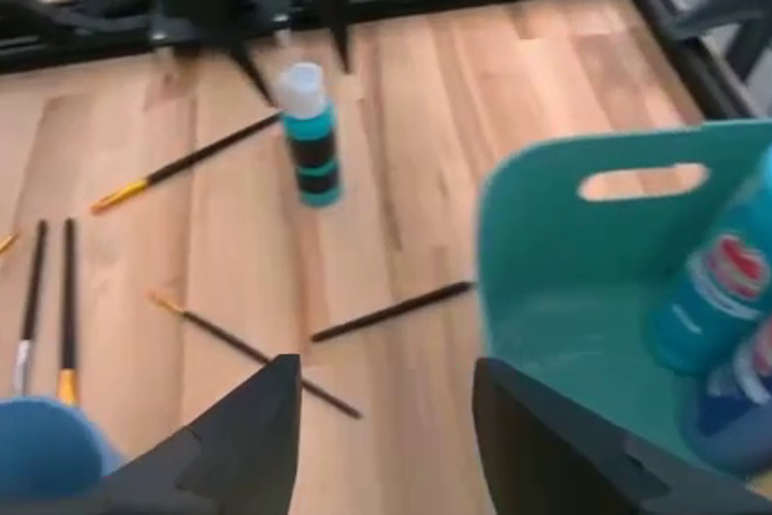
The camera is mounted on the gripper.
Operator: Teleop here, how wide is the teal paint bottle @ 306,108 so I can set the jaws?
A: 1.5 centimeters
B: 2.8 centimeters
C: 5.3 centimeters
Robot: B
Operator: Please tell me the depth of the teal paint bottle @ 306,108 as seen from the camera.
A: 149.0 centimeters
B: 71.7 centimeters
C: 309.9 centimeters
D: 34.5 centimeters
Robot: D
